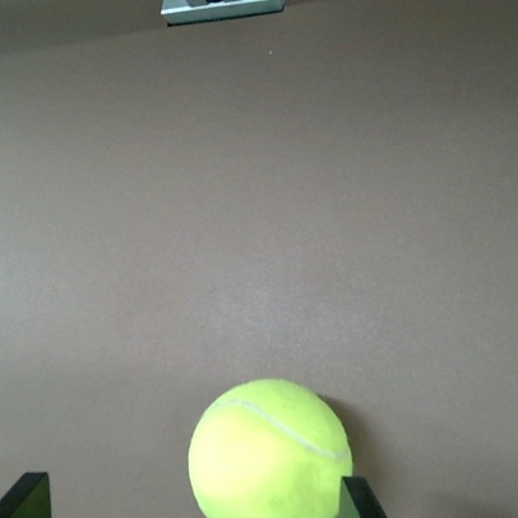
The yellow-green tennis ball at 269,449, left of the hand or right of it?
right

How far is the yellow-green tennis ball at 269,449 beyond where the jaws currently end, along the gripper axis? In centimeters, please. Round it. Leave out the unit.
2

